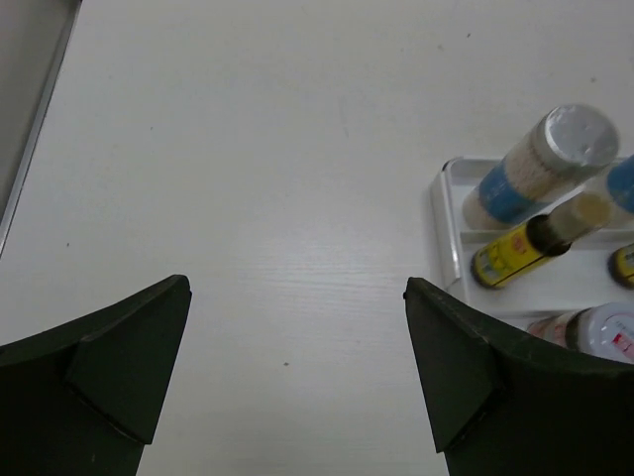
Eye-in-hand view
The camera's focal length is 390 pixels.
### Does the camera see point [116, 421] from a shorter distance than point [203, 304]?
yep

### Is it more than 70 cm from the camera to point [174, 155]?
nope

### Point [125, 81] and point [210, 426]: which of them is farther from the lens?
point [125, 81]

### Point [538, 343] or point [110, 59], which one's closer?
point [538, 343]

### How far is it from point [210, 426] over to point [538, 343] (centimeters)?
about 34.1 cm

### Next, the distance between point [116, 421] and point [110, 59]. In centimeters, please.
about 54.8 cm

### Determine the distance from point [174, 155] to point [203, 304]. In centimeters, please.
about 18.5 cm

